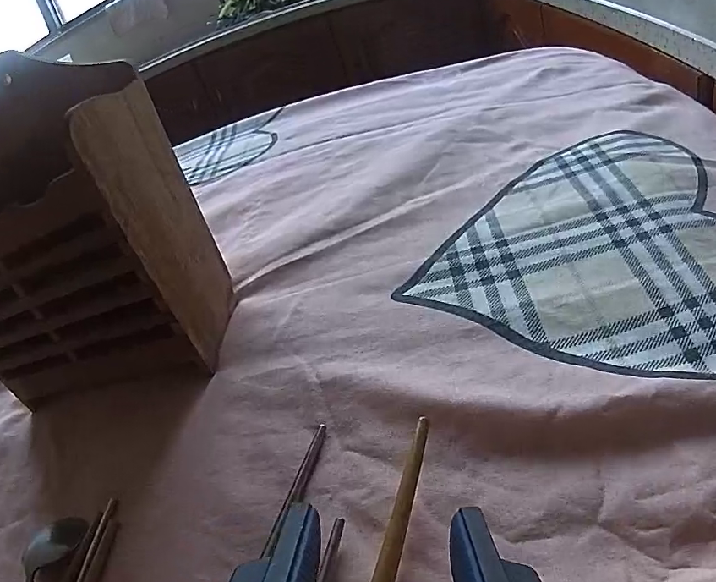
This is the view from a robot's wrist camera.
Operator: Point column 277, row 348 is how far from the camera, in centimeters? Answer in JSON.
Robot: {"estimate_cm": 23.7}
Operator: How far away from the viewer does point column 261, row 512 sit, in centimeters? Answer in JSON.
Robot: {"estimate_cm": 16.9}
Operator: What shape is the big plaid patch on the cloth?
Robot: A heart
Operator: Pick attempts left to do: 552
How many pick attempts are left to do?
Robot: There are 552 pick attempts left to do.
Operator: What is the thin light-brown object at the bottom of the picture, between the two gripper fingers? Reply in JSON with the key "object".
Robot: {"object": "chopstick"}
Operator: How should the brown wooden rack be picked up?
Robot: Grip it firmly by its solid side panel and lift it slowly so it doesn't tip over.
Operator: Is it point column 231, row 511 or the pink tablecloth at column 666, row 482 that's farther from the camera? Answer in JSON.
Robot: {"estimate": "point column 231, row 511"}
